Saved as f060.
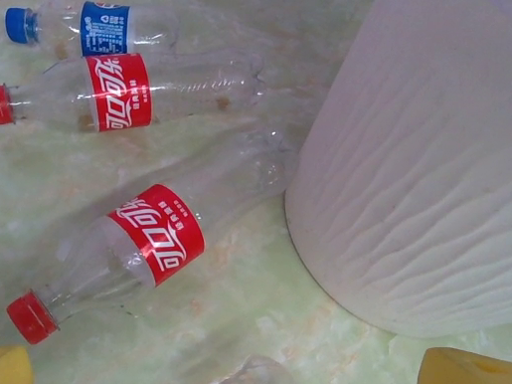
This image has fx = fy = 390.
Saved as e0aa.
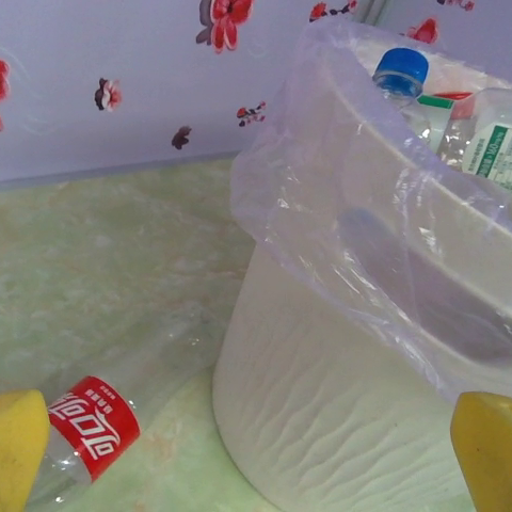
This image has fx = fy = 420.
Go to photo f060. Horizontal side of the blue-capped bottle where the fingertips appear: right
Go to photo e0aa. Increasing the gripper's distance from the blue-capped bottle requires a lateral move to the left.
